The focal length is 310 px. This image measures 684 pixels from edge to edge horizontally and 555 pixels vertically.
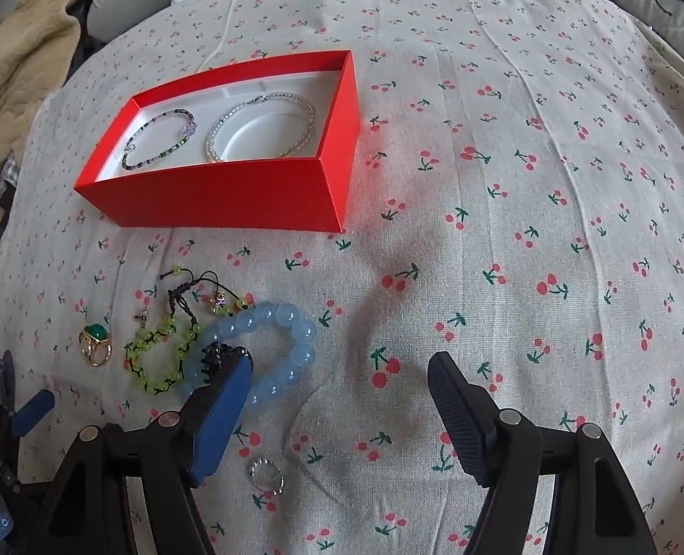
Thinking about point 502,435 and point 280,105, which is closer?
point 502,435

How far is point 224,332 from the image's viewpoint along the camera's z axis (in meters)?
0.148

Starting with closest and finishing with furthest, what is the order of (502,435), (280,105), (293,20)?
(502,435) < (280,105) < (293,20)

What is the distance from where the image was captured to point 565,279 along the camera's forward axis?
124 mm

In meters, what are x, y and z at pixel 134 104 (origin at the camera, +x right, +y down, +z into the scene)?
(-0.167, -0.140, 0.173)

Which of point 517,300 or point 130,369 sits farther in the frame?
point 130,369

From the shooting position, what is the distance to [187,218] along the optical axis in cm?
16.7

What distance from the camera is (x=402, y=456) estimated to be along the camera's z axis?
0.359 ft

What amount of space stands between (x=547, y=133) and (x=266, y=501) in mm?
269

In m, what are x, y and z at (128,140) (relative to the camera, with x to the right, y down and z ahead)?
(-0.161, -0.103, 0.170)

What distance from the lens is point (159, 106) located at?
17.4cm

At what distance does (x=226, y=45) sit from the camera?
10.13 inches

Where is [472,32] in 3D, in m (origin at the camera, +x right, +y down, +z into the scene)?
(0.132, -0.250, 0.212)

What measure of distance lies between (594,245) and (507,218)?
58mm

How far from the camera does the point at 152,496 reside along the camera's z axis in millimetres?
44

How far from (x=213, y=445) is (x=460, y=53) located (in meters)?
0.300

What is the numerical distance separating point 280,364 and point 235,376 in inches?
1.68

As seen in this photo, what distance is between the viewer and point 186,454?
0.062 meters

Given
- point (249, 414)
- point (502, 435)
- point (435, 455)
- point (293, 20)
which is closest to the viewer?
point (502, 435)

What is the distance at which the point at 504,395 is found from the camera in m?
0.112

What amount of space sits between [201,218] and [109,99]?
0.341 m

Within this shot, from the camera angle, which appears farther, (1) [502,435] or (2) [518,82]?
(2) [518,82]

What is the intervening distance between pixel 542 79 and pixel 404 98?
13.0cm
